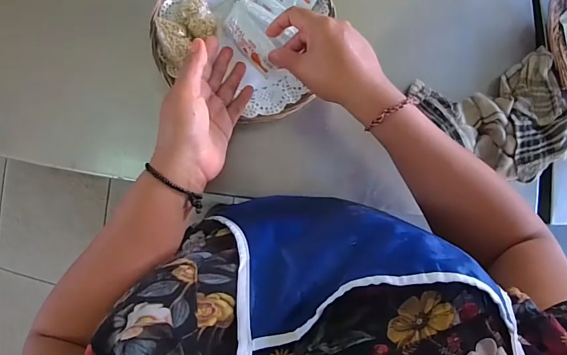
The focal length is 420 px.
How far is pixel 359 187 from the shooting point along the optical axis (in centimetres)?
49.0

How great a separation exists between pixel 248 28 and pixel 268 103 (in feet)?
0.278

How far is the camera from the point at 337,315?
0.793ft

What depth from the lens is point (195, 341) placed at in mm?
221

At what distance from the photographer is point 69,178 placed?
1.312 m

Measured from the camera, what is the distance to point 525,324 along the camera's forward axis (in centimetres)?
21.7

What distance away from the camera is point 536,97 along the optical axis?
50.0 centimetres

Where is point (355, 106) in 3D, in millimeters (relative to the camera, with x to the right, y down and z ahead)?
(64, -62, 363)

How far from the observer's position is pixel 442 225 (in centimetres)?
37.0

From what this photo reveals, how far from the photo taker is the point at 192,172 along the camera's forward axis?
13.52 inches

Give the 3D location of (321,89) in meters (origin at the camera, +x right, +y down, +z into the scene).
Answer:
(0.035, -0.080, 0.375)

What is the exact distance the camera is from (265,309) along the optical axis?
0.245m

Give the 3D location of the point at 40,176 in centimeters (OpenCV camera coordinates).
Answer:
(-84.2, 2.2, 127.6)
